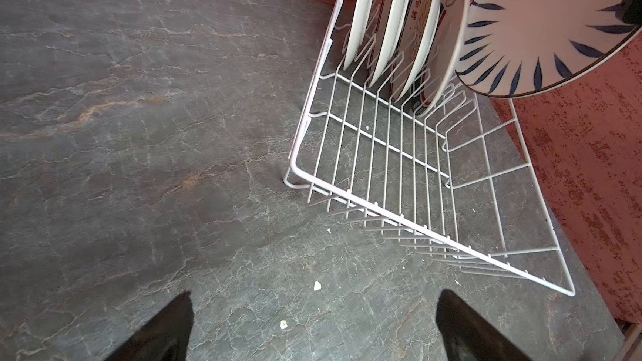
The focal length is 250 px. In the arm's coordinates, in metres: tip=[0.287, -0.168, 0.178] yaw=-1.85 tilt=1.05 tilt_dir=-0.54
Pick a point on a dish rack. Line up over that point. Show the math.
Dish rack: pixel (375, 162)
Where the gripper would land: (236, 315)
Offset right in the image ≈ 0.177 m
Offset up in the image ≈ 0.188 m
Image right, in the arm's axes = (cos(yaw), sin(yaw)) = (cos(-1.85), sin(-1.85)) = (-0.276, -0.961)
Image up, in the arm's axes = (-sin(yaw), cos(yaw)) = (0.961, -0.276)
Move = offset right × image right + offset up × image up = 0.177 × (-0.276, -0.961) + 0.188 × (0.961, -0.276) = (0.132, -0.222) m
Goal = tip + move = (0.287, -0.168) + (0.132, -0.222) = (0.419, -0.390) m
Length of the move = √(0.132² + (-0.222)²) = 0.258 m
Lined up to begin with (within 0.02 m)? 0.258 ≥ 0.02, so no
